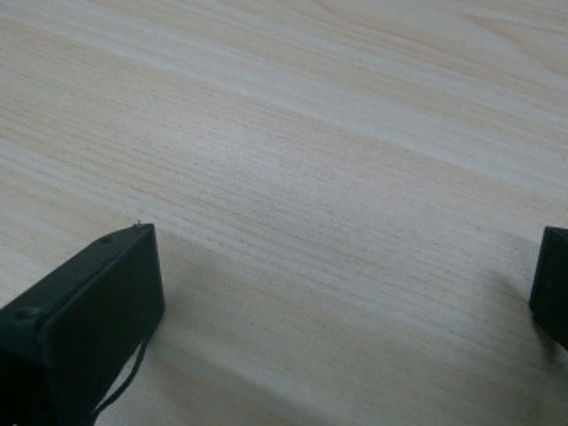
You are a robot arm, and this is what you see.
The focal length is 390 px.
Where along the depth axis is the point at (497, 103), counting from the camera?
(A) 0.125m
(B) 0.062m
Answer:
(A)
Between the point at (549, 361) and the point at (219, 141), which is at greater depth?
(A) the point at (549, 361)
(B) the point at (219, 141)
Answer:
(B)
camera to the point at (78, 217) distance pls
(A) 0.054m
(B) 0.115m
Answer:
(B)
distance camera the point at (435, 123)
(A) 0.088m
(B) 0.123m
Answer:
(B)
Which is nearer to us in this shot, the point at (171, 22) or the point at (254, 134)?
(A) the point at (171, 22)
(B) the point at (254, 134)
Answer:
(B)
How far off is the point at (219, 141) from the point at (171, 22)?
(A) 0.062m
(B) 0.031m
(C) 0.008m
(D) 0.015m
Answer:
(A)
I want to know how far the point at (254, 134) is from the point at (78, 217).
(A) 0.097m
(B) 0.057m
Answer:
(B)
